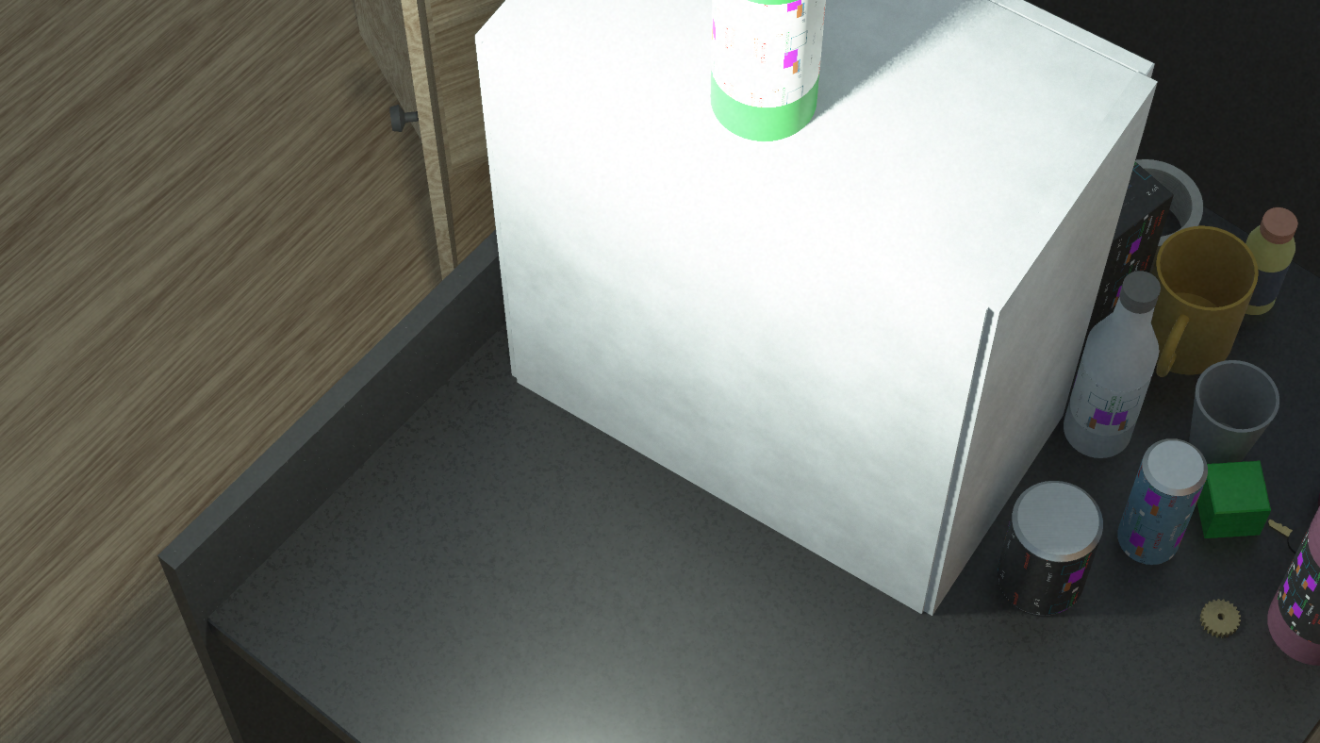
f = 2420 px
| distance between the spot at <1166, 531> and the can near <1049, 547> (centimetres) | 12 |
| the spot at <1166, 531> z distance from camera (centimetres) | 201 |
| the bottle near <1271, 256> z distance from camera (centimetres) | 212 |
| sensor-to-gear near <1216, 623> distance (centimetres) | 203 |
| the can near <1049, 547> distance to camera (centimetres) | 195 |
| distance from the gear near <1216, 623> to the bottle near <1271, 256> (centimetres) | 33 |
